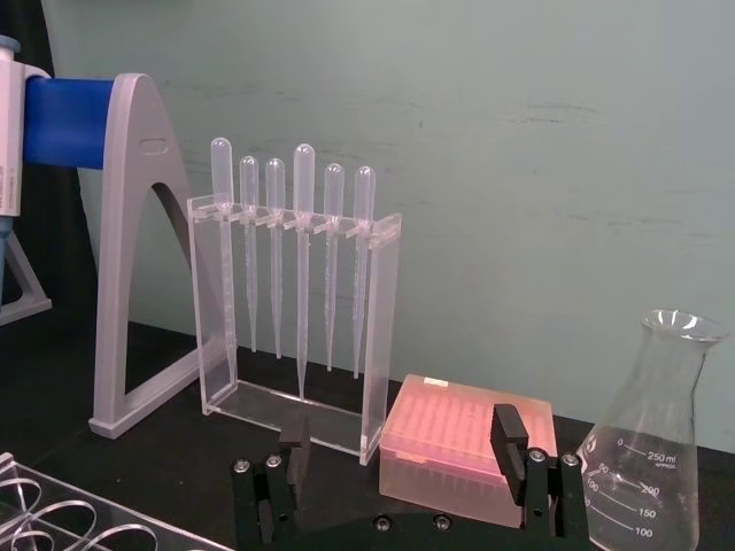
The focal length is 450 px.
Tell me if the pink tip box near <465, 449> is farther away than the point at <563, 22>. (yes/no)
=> No
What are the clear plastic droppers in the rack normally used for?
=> They are normally used for drawing up and moving small amounts of liquid.
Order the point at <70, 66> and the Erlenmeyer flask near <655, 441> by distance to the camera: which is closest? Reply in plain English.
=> Should be the Erlenmeyer flask near <655, 441>.
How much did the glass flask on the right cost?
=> I can't tell the flask's price from the photo.
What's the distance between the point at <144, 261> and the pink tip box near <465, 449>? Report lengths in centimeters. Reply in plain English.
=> About 82.1 cm, straight-line.
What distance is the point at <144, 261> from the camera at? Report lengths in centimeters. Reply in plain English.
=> The point at <144, 261> sits about 90.9 cm away.
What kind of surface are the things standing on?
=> They are standing on a black surface in front of a plain, pale grey-green wall.
